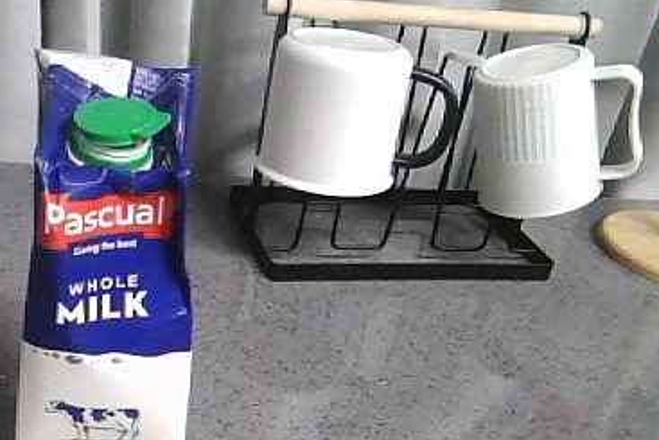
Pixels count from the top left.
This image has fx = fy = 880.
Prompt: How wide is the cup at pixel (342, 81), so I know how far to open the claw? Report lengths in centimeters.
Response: 12.4 centimetres

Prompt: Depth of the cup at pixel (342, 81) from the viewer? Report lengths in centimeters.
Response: 53.7 centimetres

